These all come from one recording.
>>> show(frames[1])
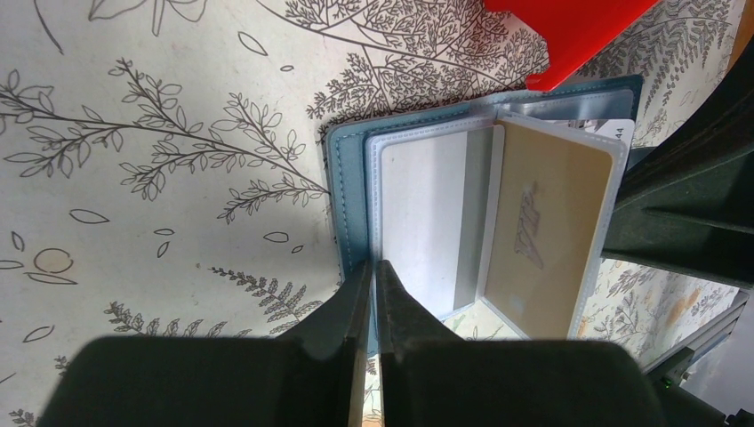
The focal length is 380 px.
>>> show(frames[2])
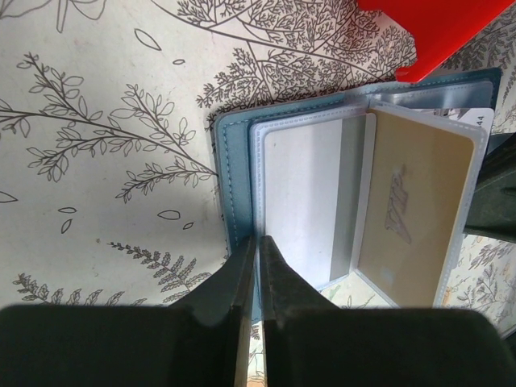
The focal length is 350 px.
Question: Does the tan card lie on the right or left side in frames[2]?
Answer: right

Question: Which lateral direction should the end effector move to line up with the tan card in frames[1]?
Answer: right

